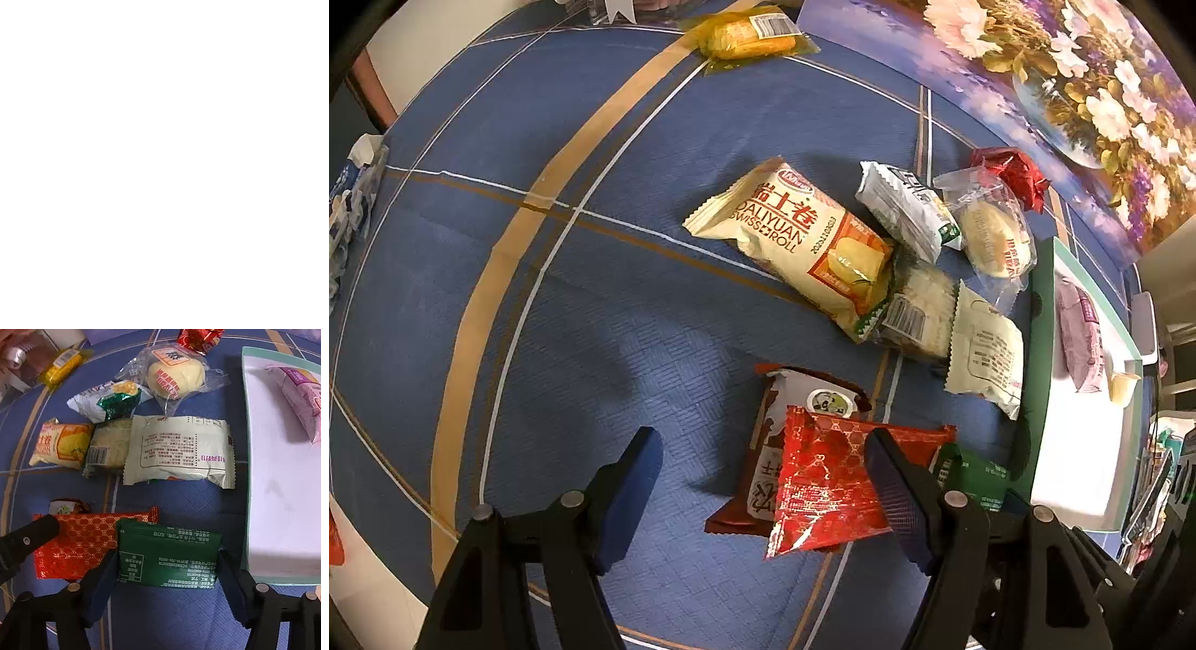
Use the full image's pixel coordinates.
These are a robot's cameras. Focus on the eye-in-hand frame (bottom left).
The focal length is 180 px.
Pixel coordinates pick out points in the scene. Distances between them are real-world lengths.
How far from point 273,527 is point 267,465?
5.2cm

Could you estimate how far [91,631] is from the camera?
135mm

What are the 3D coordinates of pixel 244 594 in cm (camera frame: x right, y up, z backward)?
(3.8, -4.7, -6.4)

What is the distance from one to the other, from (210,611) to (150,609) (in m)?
0.052

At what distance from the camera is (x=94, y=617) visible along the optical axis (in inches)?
2.37

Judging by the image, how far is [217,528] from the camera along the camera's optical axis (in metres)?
0.133

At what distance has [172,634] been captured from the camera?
118 millimetres

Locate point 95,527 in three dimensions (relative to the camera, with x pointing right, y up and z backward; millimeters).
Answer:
(-52, -30, -134)

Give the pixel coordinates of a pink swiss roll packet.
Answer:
(309,403)

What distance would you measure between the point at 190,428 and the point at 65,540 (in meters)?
0.136

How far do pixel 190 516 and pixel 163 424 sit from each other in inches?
3.02

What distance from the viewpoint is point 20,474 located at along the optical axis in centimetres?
22.5

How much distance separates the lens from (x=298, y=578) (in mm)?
90

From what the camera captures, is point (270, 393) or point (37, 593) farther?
point (37, 593)

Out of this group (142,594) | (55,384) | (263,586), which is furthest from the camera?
(55,384)

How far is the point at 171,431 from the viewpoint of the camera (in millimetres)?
134

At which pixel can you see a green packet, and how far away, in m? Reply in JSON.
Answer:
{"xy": [167, 552], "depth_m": 0.109}

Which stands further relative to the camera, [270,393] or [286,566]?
[270,393]

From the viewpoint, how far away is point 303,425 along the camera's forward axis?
0.401ft

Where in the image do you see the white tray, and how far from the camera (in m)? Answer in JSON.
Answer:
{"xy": [309, 517], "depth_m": 0.110}
